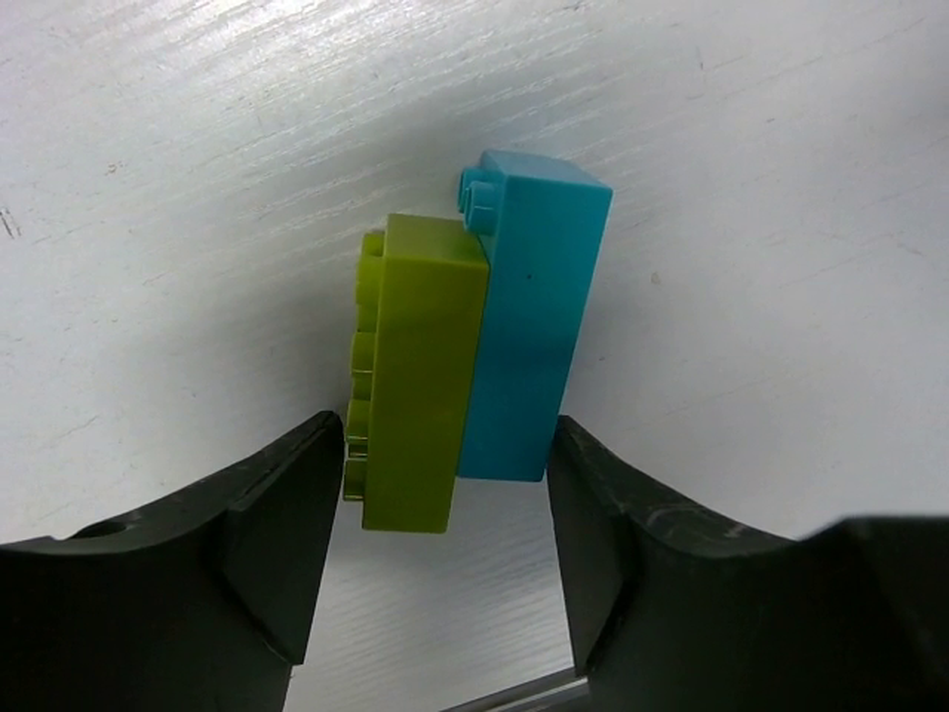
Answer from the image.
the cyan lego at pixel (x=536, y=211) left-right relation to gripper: right
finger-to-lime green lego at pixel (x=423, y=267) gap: 2 in
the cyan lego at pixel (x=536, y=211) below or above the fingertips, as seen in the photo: above
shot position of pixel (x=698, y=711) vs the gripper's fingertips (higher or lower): lower
